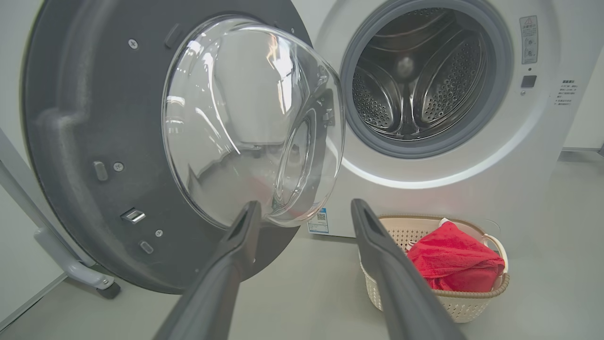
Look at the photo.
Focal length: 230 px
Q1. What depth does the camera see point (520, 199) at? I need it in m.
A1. Its depth is about 0.50 m.

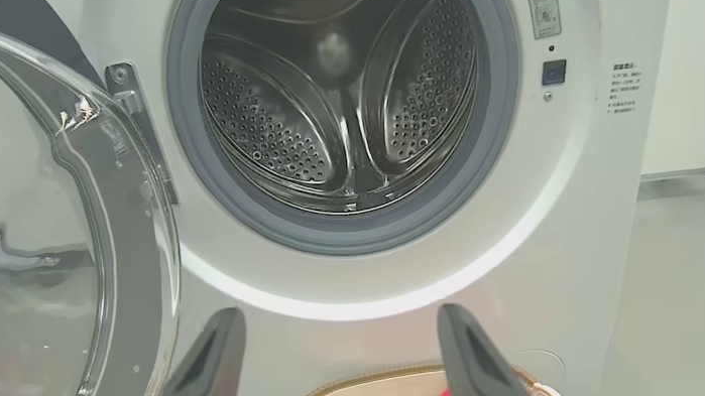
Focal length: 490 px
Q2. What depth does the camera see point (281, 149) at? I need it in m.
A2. Its depth is about 0.50 m.

